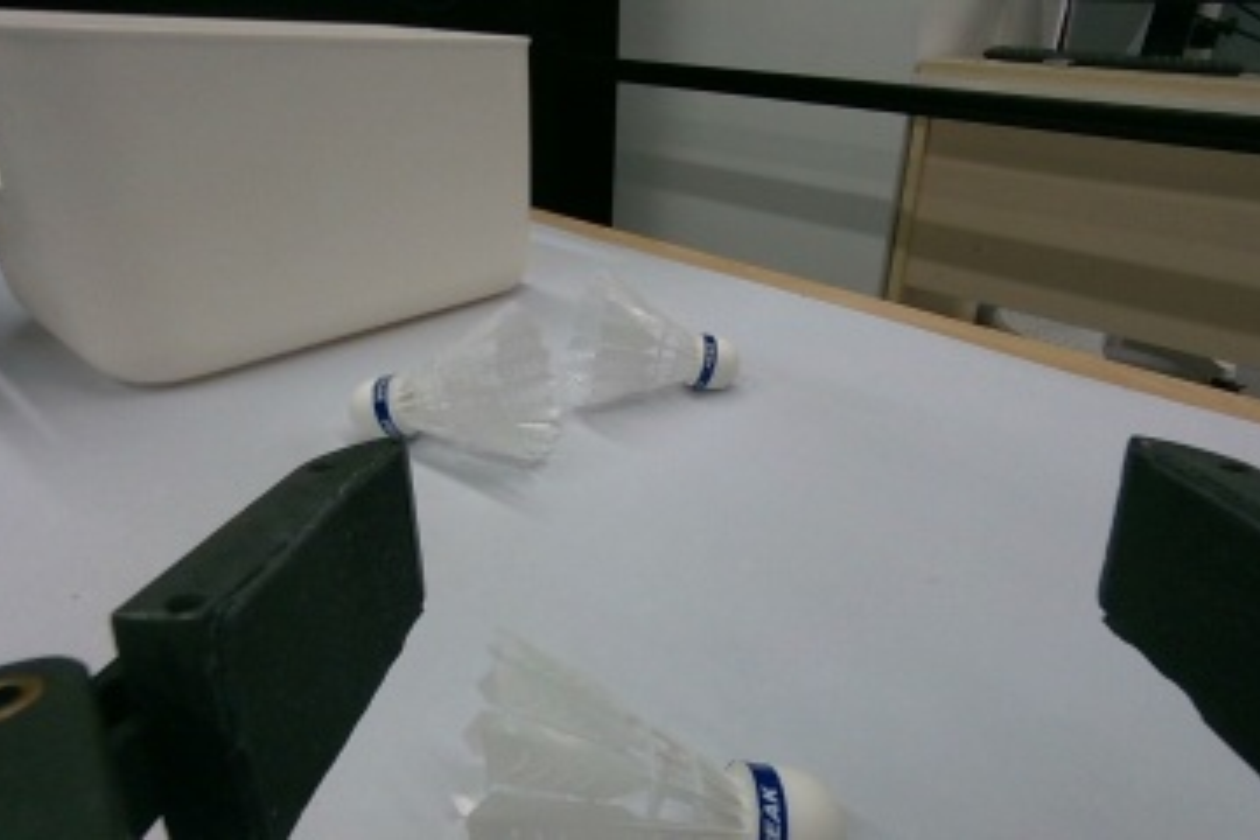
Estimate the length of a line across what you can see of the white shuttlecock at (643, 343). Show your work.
Actual size ≈ 7.7 cm
Endpoints: (572, 343), (729, 343)
Size in pixels = 729 − 572 = 157 px
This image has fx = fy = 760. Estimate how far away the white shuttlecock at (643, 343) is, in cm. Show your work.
Depth = focal length × actual size ÷ size in pixels = 760 × 7.7 ÷ 157 = 37.3 cm
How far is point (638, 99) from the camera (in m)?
1.753
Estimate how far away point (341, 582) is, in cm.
7.4
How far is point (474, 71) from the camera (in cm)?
40.0
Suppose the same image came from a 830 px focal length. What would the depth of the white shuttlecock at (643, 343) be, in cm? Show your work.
Depth = focal length × actual size ÷ size in pixels = 830 × 7.7 ÷ 157 = 40.7 cm
